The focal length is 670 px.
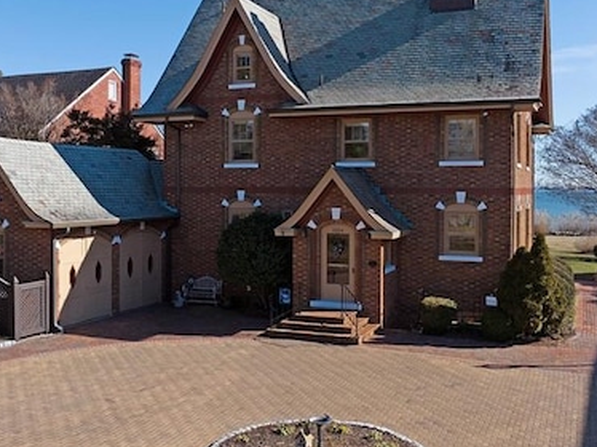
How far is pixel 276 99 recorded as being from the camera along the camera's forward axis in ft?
70.9

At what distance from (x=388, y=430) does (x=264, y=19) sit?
51.5ft

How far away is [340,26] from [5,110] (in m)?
20.0

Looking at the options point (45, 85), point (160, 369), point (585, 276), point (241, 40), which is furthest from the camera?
point (45, 85)

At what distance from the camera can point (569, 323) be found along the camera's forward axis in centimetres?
1905

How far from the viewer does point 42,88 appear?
38.5 meters

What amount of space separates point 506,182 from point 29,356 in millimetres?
13507

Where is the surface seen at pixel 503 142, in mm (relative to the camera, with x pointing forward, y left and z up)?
(19277, -5820, 2308)

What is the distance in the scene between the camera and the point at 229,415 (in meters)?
11.8

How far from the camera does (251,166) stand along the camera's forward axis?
2208 centimetres

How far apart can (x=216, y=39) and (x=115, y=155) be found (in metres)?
5.47

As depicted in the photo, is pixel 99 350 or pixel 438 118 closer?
pixel 99 350

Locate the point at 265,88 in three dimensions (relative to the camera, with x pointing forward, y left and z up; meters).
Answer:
(21.72, 1.08, 4.41)

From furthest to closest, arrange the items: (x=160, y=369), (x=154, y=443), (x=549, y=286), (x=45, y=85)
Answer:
(x=45, y=85) → (x=549, y=286) → (x=160, y=369) → (x=154, y=443)

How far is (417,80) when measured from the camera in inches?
805

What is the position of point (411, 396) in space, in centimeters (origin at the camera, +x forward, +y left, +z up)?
(1306, -215, -331)

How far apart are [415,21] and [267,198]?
7666 mm

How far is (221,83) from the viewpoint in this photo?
2219cm

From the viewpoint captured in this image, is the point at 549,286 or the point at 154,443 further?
the point at 549,286

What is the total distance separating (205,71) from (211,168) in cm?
325

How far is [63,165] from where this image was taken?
66.3 feet

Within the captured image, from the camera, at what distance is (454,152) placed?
2009 centimetres

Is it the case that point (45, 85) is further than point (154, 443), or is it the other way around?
point (45, 85)
